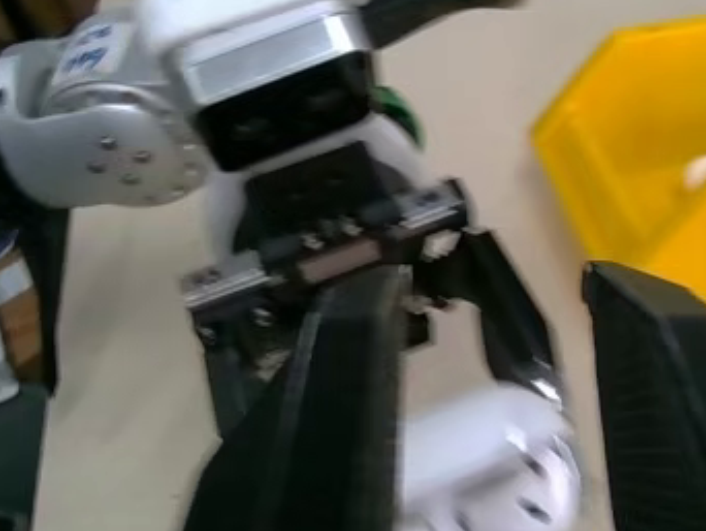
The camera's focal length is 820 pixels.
Pixel (704, 184) vs pixel (345, 203): is the first one farther from the camera?
Yes

Pixel (663, 147) vs pixel (360, 34): is the first one farther from the camera?
Yes

Can you estimate how far pixel (360, 34) is from pixel (345, 203) in mm?
45 millimeters

How far back from the lens is pixel (11, 209) in mm?
309 millimeters

Using depth, how far is pixel (11, 209) from pixel (663, 147) in mm?
285 millimeters

camera to pixel (27, 129) distance pls
Use mm.
271 millimeters

how far apart pixel (704, 184) and pixel (178, 170)
Use mm.
178 millimeters

